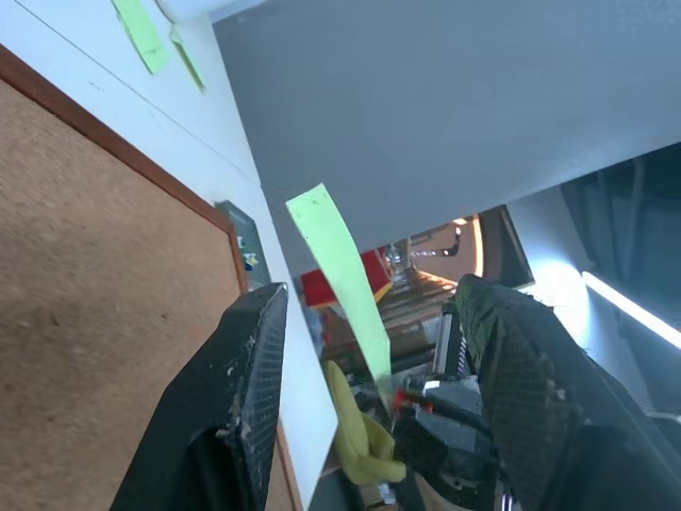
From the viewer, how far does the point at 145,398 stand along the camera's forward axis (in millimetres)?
207

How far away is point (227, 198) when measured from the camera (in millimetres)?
514

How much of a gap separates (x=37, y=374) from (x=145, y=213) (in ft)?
0.47

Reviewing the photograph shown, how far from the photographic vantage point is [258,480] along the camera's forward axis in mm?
67

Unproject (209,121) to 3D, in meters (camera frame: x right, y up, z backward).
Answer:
(-0.171, 0.179, -0.550)

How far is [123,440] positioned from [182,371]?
0.15 metres

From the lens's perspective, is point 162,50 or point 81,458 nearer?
point 81,458

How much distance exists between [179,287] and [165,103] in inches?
8.82

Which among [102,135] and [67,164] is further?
[102,135]

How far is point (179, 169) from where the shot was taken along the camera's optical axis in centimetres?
39.0

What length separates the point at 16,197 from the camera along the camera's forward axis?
0.17m

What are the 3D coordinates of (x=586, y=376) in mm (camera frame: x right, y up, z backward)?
(37, -18, -62)

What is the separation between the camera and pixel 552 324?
0.07m

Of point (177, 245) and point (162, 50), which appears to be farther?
point (162, 50)

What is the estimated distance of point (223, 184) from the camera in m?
0.52

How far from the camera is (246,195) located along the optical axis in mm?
619

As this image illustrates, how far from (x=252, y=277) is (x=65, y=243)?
281mm

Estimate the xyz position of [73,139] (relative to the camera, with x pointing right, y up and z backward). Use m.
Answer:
(-0.143, 0.064, -0.224)

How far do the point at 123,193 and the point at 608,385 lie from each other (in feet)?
0.87

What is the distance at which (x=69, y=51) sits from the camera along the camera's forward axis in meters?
0.27

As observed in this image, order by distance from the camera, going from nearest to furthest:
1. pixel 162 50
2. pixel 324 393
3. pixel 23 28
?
pixel 23 28 < pixel 162 50 < pixel 324 393

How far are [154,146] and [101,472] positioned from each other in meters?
0.27

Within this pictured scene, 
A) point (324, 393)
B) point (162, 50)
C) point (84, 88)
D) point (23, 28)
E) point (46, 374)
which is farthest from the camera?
point (324, 393)
